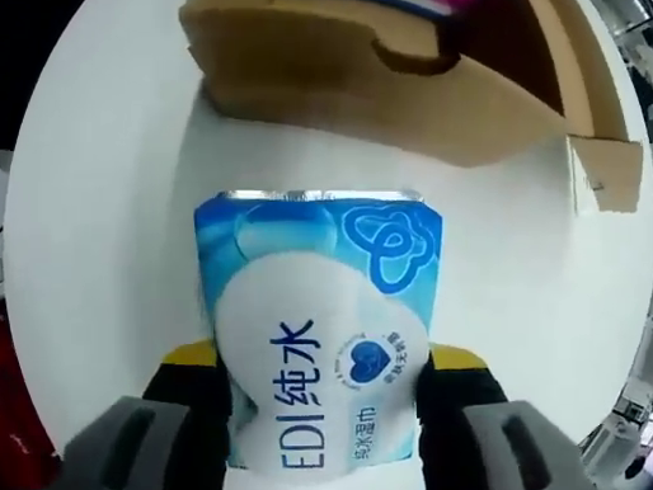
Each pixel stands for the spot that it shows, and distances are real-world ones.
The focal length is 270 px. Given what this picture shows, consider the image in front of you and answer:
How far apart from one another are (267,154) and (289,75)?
2.33 inches

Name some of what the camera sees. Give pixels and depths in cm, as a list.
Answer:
- blue-and-white wet wipes pack [320,324]: 7.7 cm
- table [104,235]: 12.9 cm
- box [385,76]: 7.7 cm

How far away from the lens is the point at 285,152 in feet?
0.462

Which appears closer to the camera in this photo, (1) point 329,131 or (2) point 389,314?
(2) point 389,314

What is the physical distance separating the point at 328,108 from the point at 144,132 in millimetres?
118

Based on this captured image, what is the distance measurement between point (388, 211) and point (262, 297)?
0.152 feet

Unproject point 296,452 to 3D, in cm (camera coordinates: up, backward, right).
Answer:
(-7.6, -7.5, -1.0)

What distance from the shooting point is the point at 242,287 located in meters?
0.076

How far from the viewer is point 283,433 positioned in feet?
0.245

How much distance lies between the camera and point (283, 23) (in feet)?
0.185

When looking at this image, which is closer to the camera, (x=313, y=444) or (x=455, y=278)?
(x=313, y=444)

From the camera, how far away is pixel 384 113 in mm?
105

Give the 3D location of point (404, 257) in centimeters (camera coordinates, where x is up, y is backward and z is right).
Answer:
(-0.4, -8.3, 2.5)

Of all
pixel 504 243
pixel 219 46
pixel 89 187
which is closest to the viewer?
pixel 219 46

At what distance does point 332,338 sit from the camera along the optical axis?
7.7cm

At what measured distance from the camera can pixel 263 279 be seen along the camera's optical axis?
76mm

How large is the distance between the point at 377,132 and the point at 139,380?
22.2cm

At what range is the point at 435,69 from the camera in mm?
67
